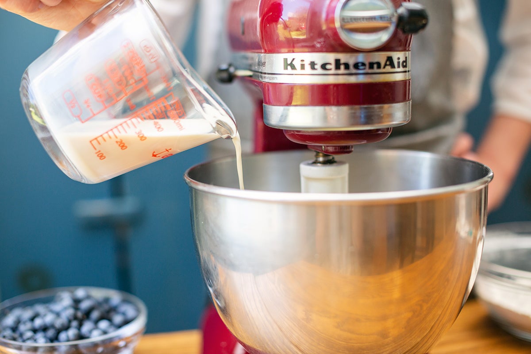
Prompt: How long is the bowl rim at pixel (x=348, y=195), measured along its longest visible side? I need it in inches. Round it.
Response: Approx. 8 inches.

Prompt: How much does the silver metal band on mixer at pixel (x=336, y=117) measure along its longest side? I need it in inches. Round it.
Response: Approx. 4 inches.

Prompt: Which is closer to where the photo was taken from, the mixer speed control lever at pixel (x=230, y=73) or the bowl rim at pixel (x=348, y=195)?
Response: The bowl rim.

